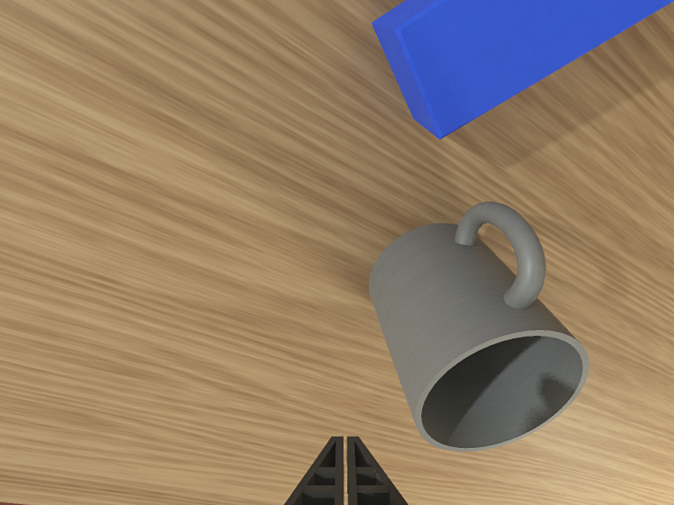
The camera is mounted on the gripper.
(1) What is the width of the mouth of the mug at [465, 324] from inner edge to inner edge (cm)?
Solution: Approximately 7.0 cm
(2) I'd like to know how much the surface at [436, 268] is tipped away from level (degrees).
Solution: Approximately 89°
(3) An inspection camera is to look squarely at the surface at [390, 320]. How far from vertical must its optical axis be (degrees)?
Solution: Approximately 89°
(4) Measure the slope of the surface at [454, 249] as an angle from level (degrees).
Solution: Approximately 89°
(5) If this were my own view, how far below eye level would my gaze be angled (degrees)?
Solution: Approximately 56°
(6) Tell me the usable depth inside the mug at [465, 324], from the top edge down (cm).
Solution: Approximately 8.3 cm
